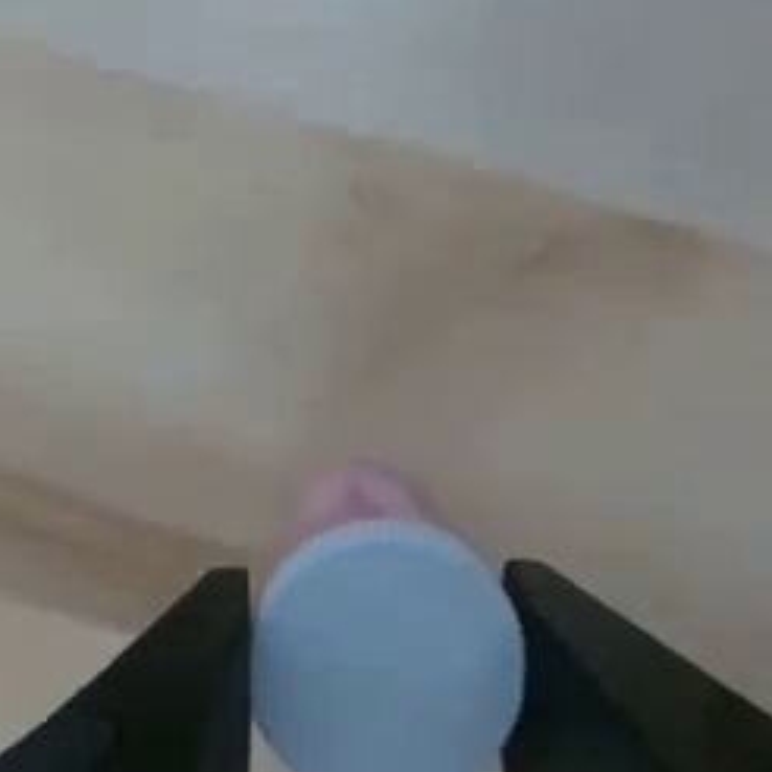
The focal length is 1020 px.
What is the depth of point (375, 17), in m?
0.151
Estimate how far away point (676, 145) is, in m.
0.149
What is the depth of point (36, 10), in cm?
15.7
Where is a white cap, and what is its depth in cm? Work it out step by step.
Position in the image: (390, 648)
Opposite edges: (255, 663), (522, 663)
Size in the image = 522 - 255 = 267 px
Real size ≈ 2.4 cm
Distance = focal length · real size / size in the image = 1020 · 2.4 / 267 = 9.2 cm
